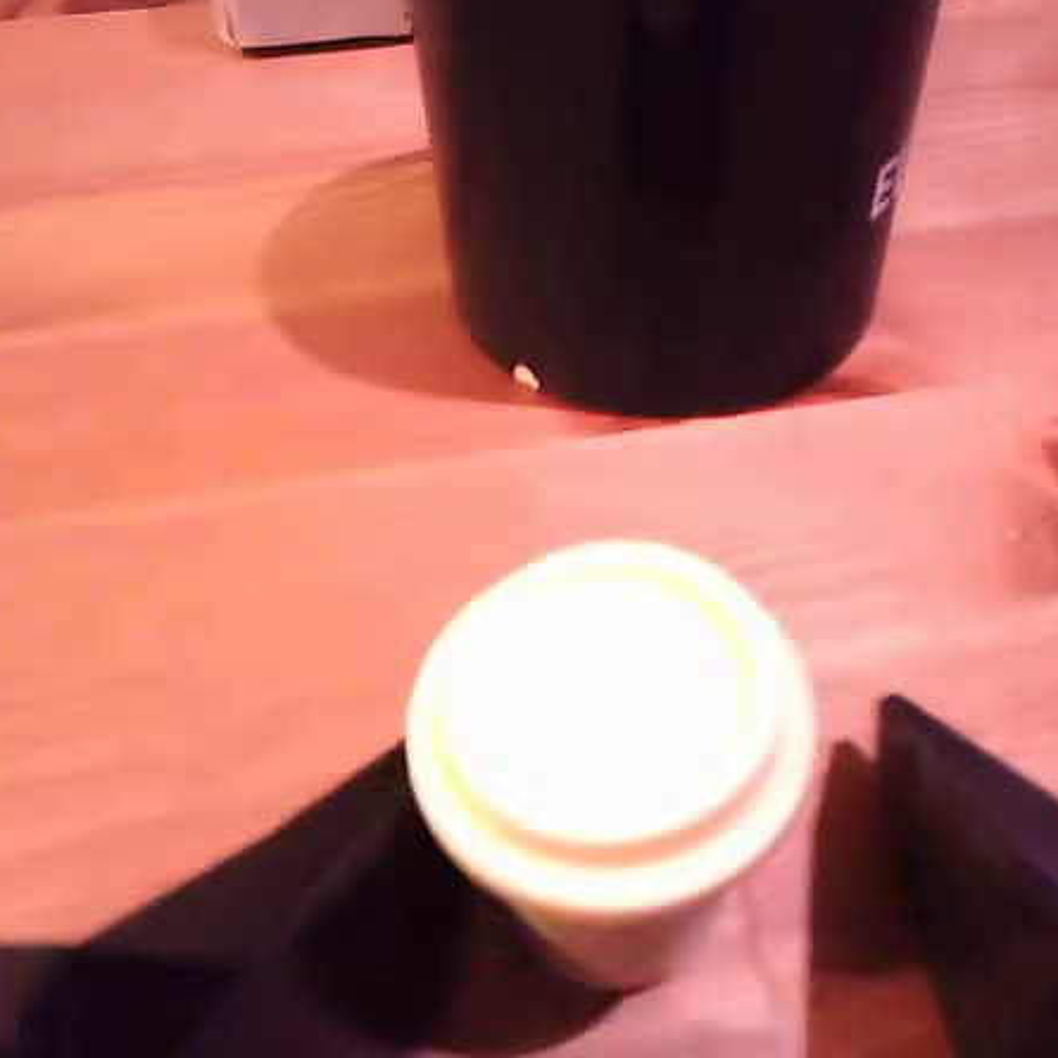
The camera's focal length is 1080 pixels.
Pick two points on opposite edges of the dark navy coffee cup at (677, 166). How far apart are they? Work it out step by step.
True size ≈ 7.2 cm
Edge pixels: (436, 166), (902, 166)
Apparent size = 902 − 436 = 466 px
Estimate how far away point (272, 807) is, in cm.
13.2
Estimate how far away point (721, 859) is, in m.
0.086
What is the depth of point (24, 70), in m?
0.266
